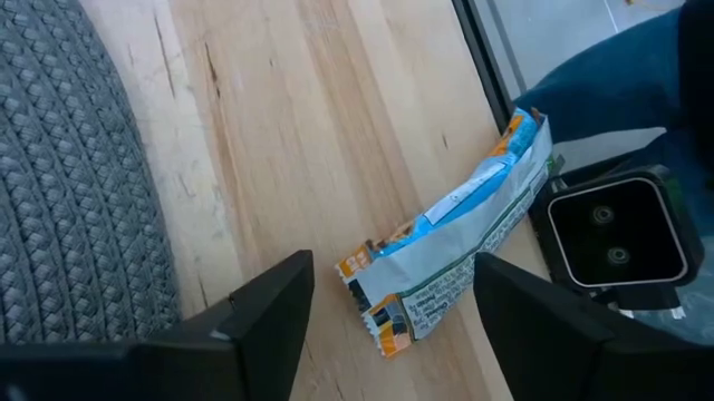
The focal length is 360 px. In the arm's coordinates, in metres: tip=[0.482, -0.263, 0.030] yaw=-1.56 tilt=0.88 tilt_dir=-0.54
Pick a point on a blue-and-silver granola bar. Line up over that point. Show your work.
Blue-and-silver granola bar: pixel (457, 241)
Where the gripper would land: (393, 267)
Error right in the picture ~ 0.020 m
Error up in the picture ~ 0.010 m
Picture right, in the arm's axes = (cos(yaw), sin(yaw)) = (cos(-1.56), sin(-1.56)) = (0.011, -1.000)
Picture up, in the arm's axes = (-sin(yaw), cos(yaw)) = (1.000, 0.011)
Move = error right * picture right + error up * picture up = 0.020 * (0.011, -1.000) + 0.010 * (1.000, 0.011) = (0.010, -0.020) m
Target = tip + move = (0.482, -0.263) + (0.010, -0.020) = (0.492, -0.283) m
Length of the move = sqrt(0.010**2 + (-0.020)**2) = 0.022 m
Already lined up (within 0.02 m)? 0.022 >= 0.02, so no
